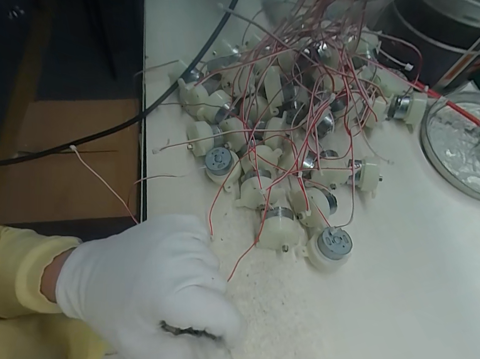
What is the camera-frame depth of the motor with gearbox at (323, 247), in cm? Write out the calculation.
Edge pixels: (346, 231), (313, 266)
True size across the line of sight ≈ 3.9 cm
Apparent size = sqrt((346 - 313)^2 + (266 - 231)^2) = 48 px
Focal length ≈ 270 px
Depth = focal length * true size / apparent size = 270 * 3.9 / 48 = 21.9 cm
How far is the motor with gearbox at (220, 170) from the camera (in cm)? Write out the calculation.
Edge pixels: (225, 148), (225, 191)
True size across the line of sight ≈ 3.9 cm
Apparent size = 191 - 148 = 43 px
Depth = focal length * true size / apparent size = 270 * 3.9 / 43 = 24.5 cm
